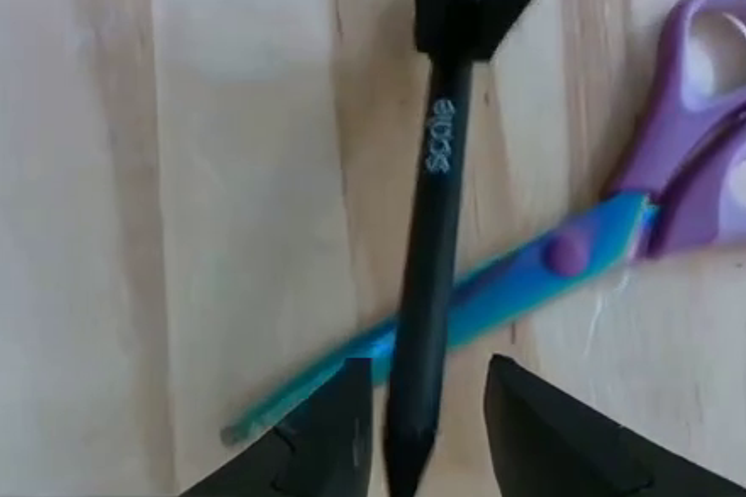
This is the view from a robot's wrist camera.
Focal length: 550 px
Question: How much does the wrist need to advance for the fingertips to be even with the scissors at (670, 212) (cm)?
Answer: Along the tool axis, the scissors at (670, 212) sits beyond the tool tip by 4.0 cm.

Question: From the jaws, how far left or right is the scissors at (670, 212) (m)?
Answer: The lateral offset of the scissors at (670, 212) from the gripper fingertips is 0.060 m right.

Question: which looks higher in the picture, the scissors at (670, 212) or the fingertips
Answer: The scissors at (670, 212) is higher in the picture.

